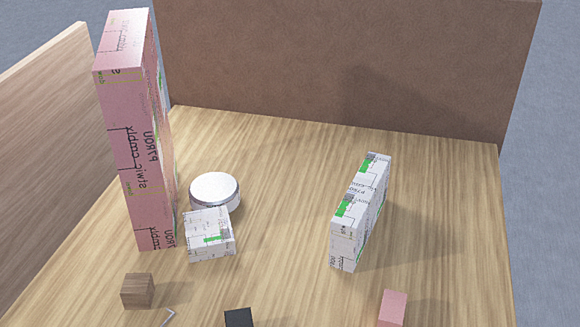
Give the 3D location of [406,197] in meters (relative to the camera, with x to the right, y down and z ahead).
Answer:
(0.198, 0.058, 0.895)

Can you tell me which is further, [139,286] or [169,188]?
[169,188]

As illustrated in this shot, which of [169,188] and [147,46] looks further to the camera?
[169,188]

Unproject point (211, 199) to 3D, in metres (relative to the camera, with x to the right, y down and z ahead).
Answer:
(-0.127, 0.058, 0.844)

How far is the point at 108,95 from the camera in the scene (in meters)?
0.636

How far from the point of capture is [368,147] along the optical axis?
1011 mm

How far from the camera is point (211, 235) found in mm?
787

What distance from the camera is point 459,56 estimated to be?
930 millimetres

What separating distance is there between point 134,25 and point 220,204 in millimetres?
305

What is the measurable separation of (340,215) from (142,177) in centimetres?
27.9

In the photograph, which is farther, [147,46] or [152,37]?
[152,37]

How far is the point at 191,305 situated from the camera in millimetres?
722

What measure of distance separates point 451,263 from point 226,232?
337mm

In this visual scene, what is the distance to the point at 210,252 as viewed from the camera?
2.560 feet

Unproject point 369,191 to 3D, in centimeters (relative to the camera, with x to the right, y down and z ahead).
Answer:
(11.6, 4.1, 77.0)

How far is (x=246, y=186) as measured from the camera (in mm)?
923

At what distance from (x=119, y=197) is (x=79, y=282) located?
0.615ft

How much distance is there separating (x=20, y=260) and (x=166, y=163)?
448 mm

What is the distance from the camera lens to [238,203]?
87.4cm

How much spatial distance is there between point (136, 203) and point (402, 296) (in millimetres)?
387

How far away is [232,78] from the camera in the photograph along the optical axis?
107.1 centimetres
